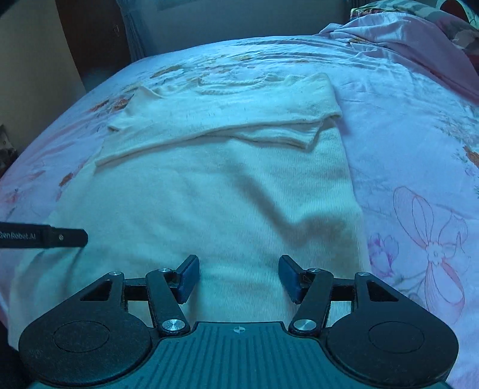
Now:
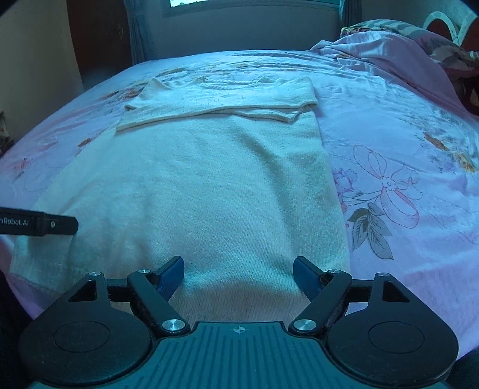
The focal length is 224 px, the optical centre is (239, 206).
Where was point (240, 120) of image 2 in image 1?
[242, 148]
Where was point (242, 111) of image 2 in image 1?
[244, 133]
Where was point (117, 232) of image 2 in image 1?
hidden
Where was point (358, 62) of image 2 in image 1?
[374, 47]
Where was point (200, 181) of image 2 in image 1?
hidden
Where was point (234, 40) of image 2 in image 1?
[236, 28]
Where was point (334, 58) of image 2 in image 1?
[347, 43]
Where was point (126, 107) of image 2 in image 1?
[109, 128]
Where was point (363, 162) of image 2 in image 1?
[406, 218]
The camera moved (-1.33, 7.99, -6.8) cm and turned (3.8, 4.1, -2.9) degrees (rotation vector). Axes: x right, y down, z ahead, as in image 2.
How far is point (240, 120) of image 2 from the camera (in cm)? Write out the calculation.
In image 1: (242, 148)
Lens distortion: too large to triangulate
Depth by eye ~ 31.4 cm
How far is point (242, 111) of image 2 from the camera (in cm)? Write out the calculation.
In image 1: (244, 133)
Lens distortion: too large to triangulate
Depth by eye ~ 33.1 cm
